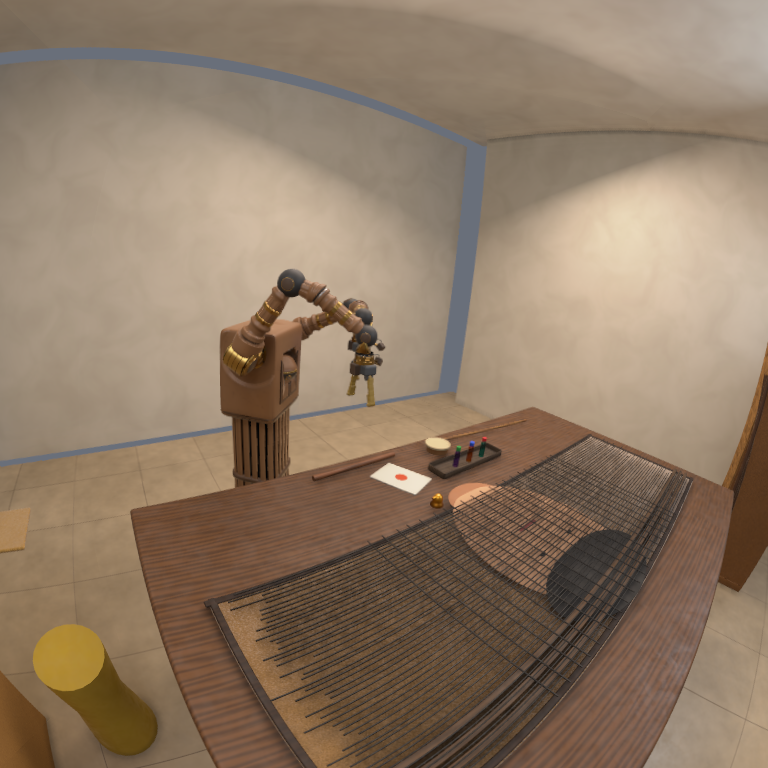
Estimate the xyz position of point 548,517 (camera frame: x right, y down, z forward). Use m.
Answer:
(0.520, 0.422, 1.106)

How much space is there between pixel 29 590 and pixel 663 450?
4.288 metres

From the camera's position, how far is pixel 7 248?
1.660 metres

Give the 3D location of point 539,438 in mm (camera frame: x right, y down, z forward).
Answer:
(756, 265, 1777)

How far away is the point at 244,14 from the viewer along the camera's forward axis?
1446 mm

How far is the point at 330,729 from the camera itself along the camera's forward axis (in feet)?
1.527

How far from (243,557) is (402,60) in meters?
3.010

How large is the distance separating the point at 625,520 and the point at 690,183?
2761 millimetres

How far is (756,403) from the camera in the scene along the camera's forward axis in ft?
5.181

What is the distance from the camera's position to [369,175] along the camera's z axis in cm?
329.8

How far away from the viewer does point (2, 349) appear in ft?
5.975

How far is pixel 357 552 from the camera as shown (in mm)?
927

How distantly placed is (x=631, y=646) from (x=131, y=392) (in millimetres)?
3252

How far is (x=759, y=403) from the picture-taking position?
1379mm

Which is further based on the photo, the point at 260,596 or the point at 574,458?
the point at 574,458

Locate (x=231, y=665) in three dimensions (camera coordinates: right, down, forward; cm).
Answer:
(-29.2, 53.9, 56.9)

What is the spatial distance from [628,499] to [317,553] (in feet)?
3.618

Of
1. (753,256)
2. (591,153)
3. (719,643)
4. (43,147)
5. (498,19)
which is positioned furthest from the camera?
(591,153)

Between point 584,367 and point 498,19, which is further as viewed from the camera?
point 584,367

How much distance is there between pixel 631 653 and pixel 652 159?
3.388 metres

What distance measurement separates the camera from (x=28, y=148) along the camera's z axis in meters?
1.507

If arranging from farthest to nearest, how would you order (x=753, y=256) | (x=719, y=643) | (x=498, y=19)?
(x=753, y=256)
(x=498, y=19)
(x=719, y=643)

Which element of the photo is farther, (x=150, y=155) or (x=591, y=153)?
(x=591, y=153)
